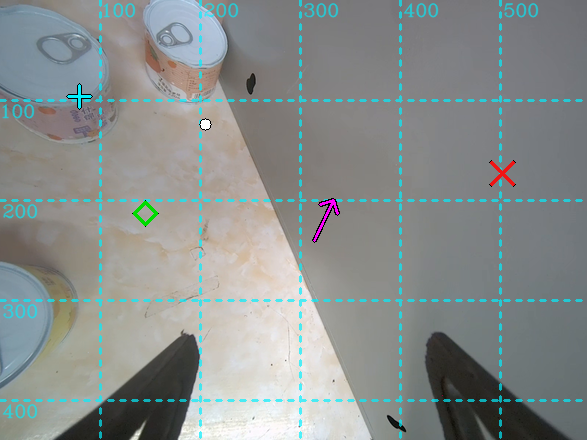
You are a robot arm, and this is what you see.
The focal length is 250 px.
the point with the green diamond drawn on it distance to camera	25.5 cm
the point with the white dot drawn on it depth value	29.9 cm
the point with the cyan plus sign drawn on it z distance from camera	19.6 cm
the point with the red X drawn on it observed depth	11.4 cm
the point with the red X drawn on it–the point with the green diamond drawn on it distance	28.7 cm
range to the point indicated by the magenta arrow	22.1 cm
